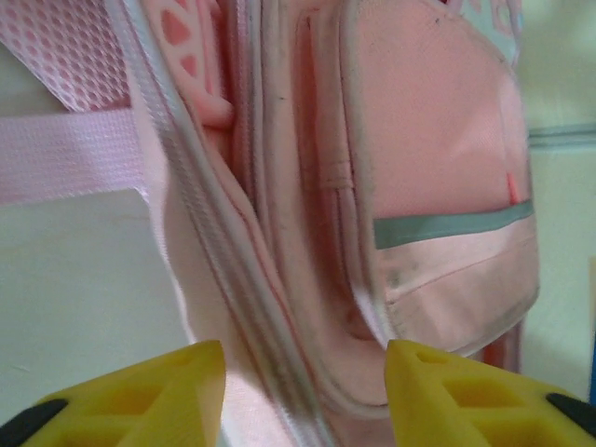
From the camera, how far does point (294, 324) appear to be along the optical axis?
97mm

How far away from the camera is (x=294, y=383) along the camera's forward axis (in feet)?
0.313

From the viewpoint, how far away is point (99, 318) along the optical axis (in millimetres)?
131

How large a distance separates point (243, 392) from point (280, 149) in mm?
70

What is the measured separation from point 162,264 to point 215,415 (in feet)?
0.252

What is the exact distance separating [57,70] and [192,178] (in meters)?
0.066

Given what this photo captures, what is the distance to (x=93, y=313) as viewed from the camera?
129 mm

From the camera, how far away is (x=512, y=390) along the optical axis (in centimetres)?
6.5

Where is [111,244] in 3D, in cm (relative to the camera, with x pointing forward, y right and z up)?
(13.2, -6.8, -0.8)

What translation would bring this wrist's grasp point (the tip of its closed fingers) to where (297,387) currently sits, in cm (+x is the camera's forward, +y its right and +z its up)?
(0.2, -0.2, -0.9)

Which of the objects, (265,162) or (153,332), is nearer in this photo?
(265,162)

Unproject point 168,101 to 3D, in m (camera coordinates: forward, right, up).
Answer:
(0.077, -0.028, 0.025)

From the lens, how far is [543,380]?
604 millimetres

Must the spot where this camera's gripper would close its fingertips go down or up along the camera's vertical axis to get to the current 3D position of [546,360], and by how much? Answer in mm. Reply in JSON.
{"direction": "down", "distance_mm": 201}

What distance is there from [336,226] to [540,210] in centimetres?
75.0

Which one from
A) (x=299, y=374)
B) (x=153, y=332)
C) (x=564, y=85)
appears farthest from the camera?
(x=564, y=85)

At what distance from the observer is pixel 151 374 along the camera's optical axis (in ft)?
0.240

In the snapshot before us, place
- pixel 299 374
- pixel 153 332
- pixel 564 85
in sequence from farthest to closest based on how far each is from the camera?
pixel 564 85
pixel 153 332
pixel 299 374

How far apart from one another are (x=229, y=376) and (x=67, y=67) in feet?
0.340

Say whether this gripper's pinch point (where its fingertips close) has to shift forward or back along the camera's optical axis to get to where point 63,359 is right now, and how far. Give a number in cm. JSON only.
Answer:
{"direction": "forward", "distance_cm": 2.9}

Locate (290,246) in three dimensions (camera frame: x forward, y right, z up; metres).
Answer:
(0.106, -0.003, -0.007)

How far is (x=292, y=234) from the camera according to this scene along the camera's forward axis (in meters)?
0.108

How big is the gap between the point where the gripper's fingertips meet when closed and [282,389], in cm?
1.1

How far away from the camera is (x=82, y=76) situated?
11.2cm

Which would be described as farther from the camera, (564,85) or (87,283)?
(564,85)

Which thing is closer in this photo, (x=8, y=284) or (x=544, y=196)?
(x=8, y=284)

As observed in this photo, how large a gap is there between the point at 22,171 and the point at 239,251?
7.8 centimetres
